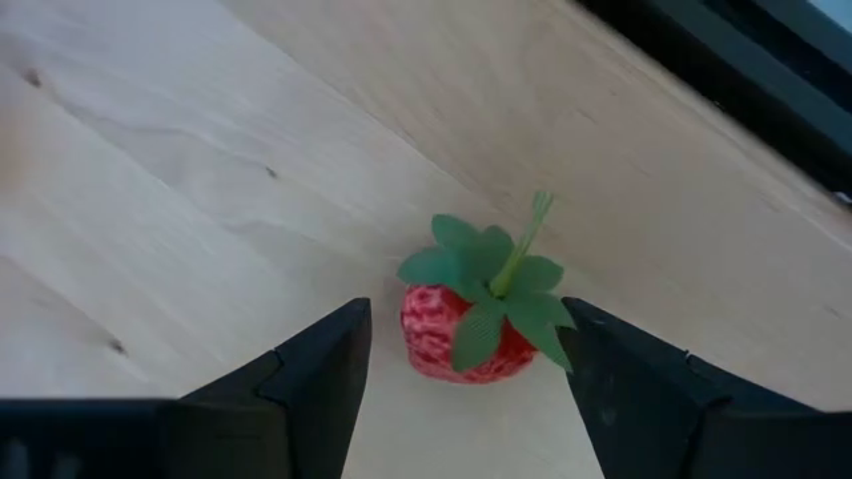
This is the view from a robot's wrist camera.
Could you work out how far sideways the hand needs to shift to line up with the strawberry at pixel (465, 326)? 0.2 cm to the left
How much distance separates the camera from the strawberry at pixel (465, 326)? 9.5 cm
